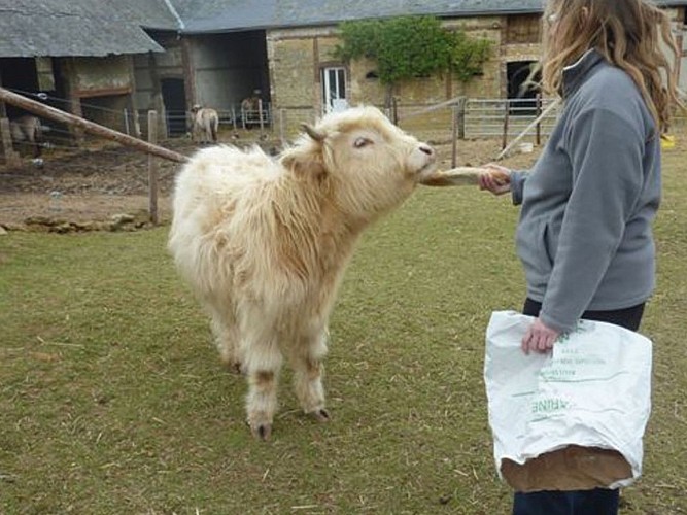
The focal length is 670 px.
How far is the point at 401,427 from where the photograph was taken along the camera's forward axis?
3.30 metres

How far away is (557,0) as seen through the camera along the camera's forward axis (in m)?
1.80

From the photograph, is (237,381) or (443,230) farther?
(443,230)

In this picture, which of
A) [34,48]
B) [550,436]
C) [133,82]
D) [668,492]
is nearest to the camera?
[550,436]

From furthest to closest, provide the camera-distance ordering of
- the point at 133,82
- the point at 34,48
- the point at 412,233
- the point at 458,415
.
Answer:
1. the point at 133,82
2. the point at 34,48
3. the point at 412,233
4. the point at 458,415

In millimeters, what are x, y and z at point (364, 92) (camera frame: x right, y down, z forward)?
(685, -5496, 22125)

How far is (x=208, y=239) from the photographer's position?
3.34 meters

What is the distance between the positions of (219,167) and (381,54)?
1839cm

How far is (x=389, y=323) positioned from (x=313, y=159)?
1.93 metres

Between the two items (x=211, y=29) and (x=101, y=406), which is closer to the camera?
(x=101, y=406)

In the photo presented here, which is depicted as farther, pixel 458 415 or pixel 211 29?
pixel 211 29

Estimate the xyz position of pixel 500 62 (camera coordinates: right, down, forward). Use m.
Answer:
(4.82, -6.01, 20.50)

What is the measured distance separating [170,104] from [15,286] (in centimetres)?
2033

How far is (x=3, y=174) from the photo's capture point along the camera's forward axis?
12.7 m

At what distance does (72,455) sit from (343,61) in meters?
20.2

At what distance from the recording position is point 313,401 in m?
3.41

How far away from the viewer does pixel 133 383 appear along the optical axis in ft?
12.2

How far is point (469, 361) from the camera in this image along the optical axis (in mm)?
3982

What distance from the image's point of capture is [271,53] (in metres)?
22.6

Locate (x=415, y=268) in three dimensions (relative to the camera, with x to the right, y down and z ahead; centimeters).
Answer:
(63, 9, 581)

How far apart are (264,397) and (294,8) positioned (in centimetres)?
2137

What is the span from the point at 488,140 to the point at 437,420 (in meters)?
14.1

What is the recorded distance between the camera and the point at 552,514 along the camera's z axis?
205 centimetres
